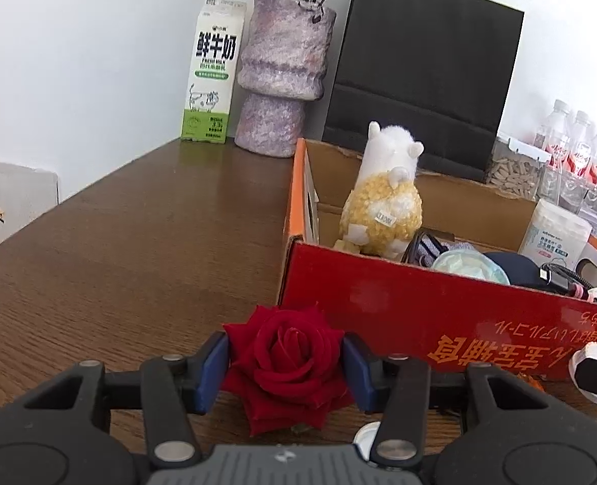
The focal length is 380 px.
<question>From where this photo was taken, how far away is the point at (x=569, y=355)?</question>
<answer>7.8 in</answer>
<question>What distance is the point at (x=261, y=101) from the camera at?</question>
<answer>20.8 in</answer>
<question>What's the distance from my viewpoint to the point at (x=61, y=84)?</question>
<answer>25.1 in</answer>
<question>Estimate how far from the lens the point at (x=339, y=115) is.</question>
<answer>20.4 in</answer>
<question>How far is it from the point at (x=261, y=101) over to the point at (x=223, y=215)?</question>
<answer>10.2 in</answer>
